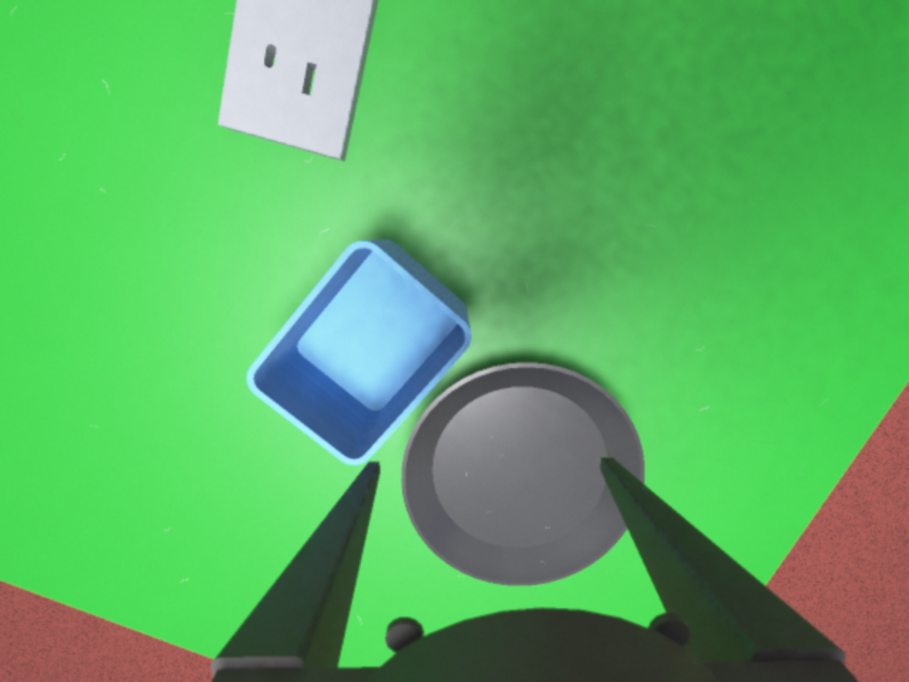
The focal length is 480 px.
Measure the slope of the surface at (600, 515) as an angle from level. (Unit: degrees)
36
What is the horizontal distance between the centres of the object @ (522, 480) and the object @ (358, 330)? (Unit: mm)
117
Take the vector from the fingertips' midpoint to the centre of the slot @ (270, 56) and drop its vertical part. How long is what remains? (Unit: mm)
180
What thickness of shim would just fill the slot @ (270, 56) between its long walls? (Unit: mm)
5
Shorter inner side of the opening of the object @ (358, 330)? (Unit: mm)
61
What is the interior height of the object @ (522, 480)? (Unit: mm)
12
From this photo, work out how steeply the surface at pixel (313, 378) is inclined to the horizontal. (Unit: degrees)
90
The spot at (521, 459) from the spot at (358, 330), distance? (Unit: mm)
122
